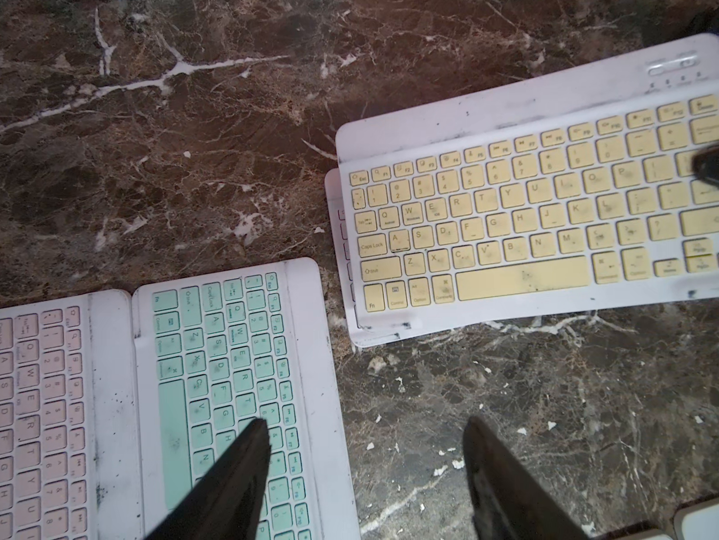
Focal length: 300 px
<question>Give me the range from the camera to the spot at (92, 476). Answer in centimetres. Roughly is fine. Answer in JSON.</question>
<answer>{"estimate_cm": 22}</answer>
<question>Give me the range from the camera to the spot at (331, 178). Answer in centimetres. Roughly is fine. Answer in JSON.</question>
<answer>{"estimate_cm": 27}</answer>
<question>Is the spot at (563, 208) more than 11 cm from where the picture was taken? Answer in JSON.</question>
<answer>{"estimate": true}</answer>
